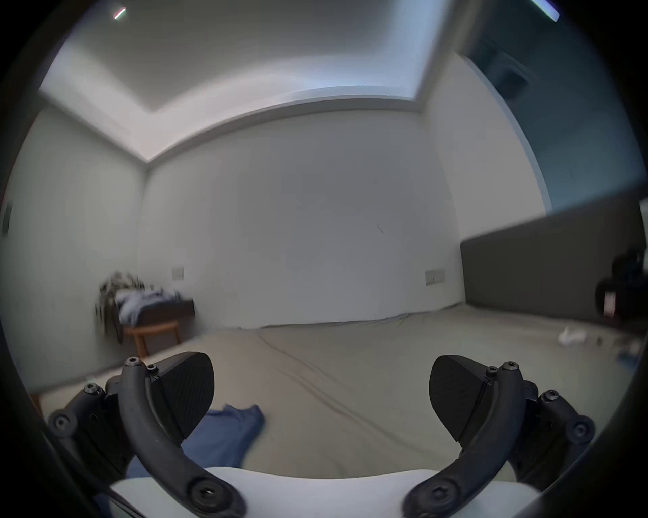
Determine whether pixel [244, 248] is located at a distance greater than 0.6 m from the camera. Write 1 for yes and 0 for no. 1
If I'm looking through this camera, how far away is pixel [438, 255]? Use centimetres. 130.3 cm
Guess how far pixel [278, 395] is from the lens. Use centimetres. 49.3 cm
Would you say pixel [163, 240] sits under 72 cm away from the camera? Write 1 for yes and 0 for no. 0
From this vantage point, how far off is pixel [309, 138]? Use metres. 1.456 m
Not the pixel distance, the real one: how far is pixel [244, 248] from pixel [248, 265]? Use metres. 0.142 m
